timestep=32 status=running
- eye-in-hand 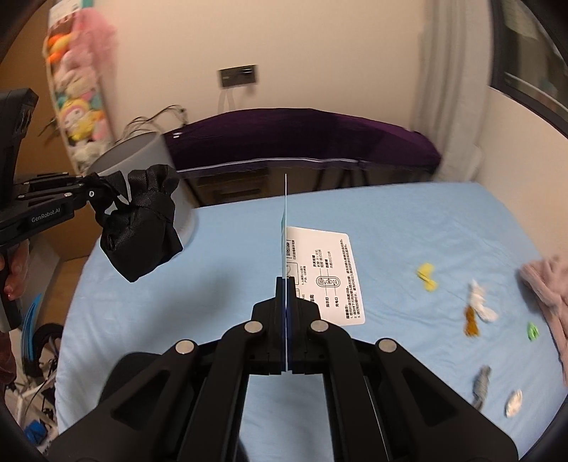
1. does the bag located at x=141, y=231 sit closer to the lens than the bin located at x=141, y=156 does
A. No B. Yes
B.
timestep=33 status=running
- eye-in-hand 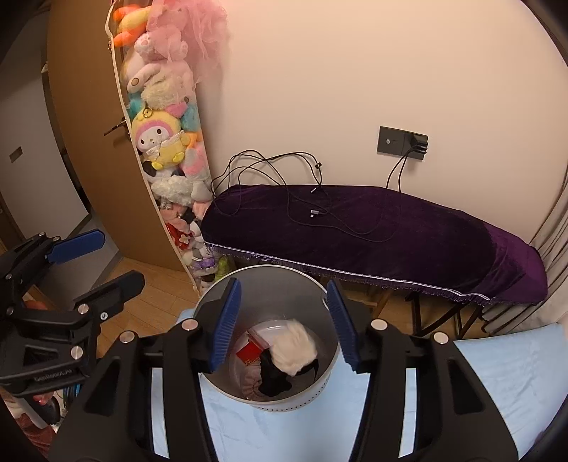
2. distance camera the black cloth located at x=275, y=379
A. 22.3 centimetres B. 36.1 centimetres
B.
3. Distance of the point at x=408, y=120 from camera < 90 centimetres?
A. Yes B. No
A.
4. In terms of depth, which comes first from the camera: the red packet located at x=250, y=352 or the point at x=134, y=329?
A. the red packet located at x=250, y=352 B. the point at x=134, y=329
A.
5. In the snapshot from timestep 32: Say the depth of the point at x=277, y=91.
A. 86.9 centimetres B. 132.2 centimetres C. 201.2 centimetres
A.
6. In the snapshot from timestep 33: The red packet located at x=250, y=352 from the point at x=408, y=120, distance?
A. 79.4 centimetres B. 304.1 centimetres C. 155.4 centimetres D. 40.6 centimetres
A.
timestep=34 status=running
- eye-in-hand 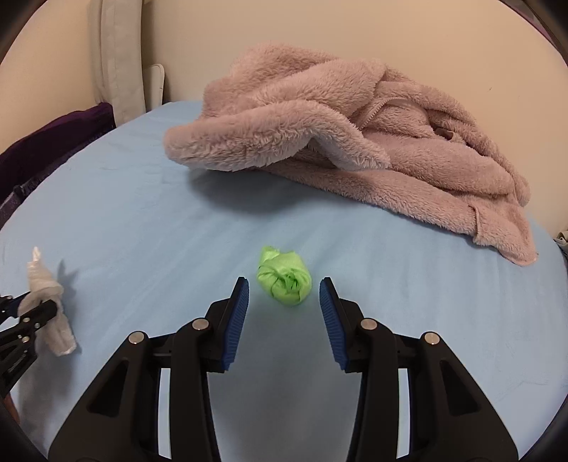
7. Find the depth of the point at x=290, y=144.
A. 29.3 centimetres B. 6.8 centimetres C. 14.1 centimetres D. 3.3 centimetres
C.
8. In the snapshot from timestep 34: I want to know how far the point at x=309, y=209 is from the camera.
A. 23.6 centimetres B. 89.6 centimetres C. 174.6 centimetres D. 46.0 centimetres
A.
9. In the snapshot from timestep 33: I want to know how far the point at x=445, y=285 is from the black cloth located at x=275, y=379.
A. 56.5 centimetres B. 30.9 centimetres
A.
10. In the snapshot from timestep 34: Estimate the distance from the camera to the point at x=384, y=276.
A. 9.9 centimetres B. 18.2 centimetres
B.
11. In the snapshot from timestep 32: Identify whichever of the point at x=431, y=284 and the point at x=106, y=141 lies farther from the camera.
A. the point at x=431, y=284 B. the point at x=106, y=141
B.
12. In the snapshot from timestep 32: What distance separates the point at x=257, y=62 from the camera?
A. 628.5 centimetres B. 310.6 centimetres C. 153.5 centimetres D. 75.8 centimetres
D.
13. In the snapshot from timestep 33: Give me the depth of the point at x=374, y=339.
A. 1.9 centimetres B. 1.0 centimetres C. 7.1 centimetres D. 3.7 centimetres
C.
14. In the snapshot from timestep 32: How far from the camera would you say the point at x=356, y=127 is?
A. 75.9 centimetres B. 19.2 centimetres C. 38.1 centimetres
A.
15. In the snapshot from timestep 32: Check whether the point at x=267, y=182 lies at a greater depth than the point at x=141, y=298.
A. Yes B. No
A.
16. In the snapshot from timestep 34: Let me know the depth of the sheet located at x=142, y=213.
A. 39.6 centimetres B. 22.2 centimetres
B.
